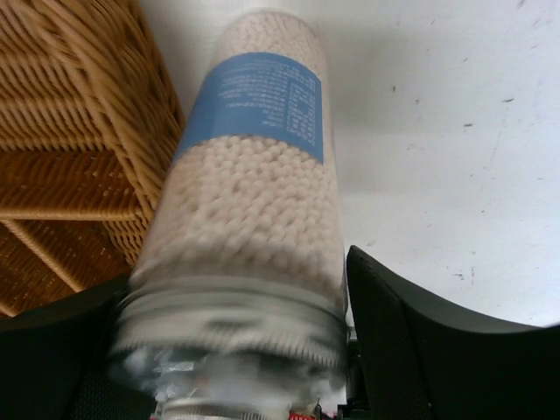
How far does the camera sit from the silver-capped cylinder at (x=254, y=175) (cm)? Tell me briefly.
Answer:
9.8 centimetres.
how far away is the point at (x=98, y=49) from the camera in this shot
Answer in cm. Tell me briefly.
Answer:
The depth is 11.4 centimetres.
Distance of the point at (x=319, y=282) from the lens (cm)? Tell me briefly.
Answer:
Around 8.7 centimetres.
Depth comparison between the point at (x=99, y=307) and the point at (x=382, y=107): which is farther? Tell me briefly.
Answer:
Looks like the point at (x=382, y=107).
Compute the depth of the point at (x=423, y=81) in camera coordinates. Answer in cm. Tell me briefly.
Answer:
The camera is 17.8 centimetres from the point at (x=423, y=81).
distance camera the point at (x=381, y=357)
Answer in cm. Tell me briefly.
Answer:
The depth is 9.8 centimetres.
